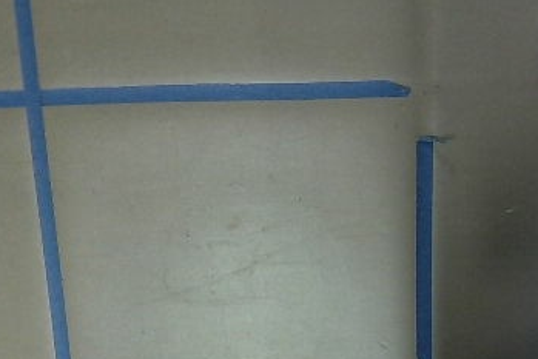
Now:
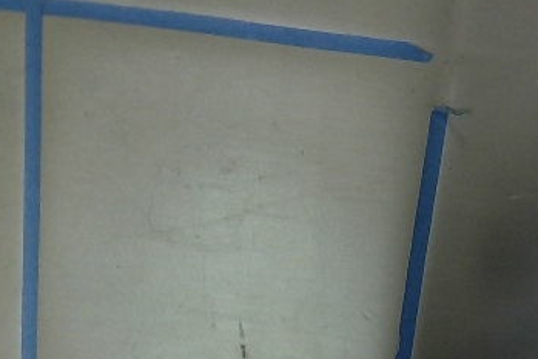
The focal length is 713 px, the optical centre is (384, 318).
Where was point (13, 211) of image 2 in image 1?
[38, 294]
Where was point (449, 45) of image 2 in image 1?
[424, 77]
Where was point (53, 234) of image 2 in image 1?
[78, 311]
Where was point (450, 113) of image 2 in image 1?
[435, 141]
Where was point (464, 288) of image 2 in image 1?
[474, 305]
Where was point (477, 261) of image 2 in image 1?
[482, 277]
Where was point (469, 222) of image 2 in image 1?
[469, 241]
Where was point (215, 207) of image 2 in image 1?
[225, 262]
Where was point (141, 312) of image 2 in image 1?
out of view
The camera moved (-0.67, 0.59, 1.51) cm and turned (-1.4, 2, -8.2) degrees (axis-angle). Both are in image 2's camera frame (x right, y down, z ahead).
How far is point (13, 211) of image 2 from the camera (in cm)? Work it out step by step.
Same point in image 1: (38, 294)
Lens distortion: small
With the camera's turn undone = (38, 294) rotated by (1.4, -2, 8.2) degrees = (14, 224)
Parallax in y = 224 - 211 = 13 px
Pixels from centre = 224 - 318 = -94 px
Depth = (focal length * move down - pixels from centre * move ahead) / parallax = (713 * 0.59 - (-94) * 1.51) / 13 = (420.67 - (-141.94)) / 13 = 562.61 / 13 = 43.3 cm
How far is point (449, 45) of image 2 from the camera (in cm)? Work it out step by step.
Same point in image 1: (424, 77)
Lens distortion: small
With the camera's turn undone = (424, 77) rotated by (1.4, -2, 8.2) degrees = (435, 65)
Parallax in y = 65 - 45 = 20 px
Pixels from centre = 65 - 318 = -253 px
Depth = (focal length * move down - pixels from centre * move ahead) / parallax = (713 * 0.59 - (-253) * 1.51) / 20 = (420.67 - (-382.03)) / 20 = 802.7 / 20 = 40.1 cm
